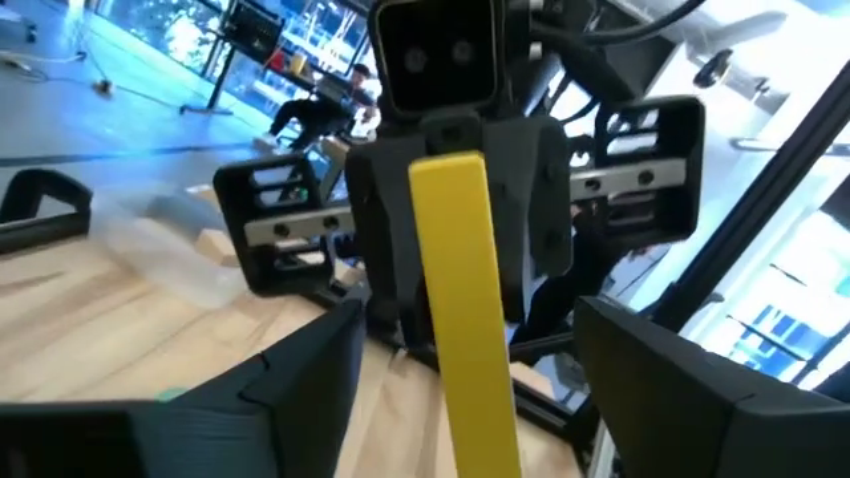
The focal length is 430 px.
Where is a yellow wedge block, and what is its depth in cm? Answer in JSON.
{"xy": [449, 193], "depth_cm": 8.5}
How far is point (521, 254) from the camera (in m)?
0.11
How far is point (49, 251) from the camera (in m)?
0.46
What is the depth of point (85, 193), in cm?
50.8
